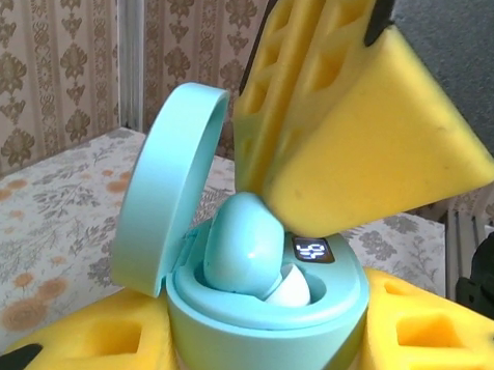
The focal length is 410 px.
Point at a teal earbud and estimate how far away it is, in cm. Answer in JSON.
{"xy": [247, 245], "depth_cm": 6.9}
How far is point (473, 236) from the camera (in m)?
0.678
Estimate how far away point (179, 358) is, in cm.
7.1
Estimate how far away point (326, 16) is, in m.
0.084
